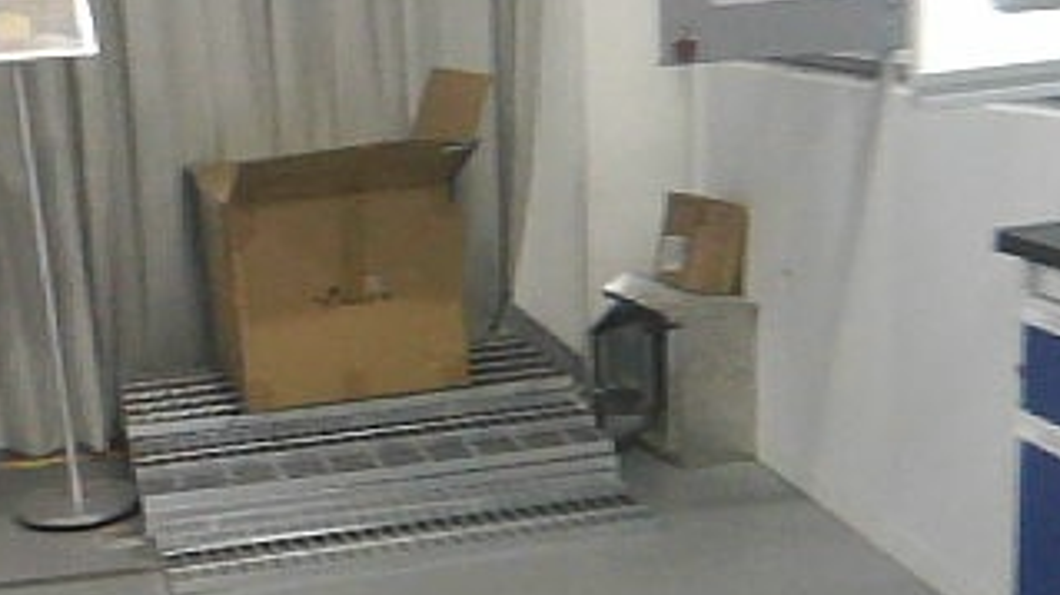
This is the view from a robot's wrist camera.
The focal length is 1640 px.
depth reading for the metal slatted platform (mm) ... 3173
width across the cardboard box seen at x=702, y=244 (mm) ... 174
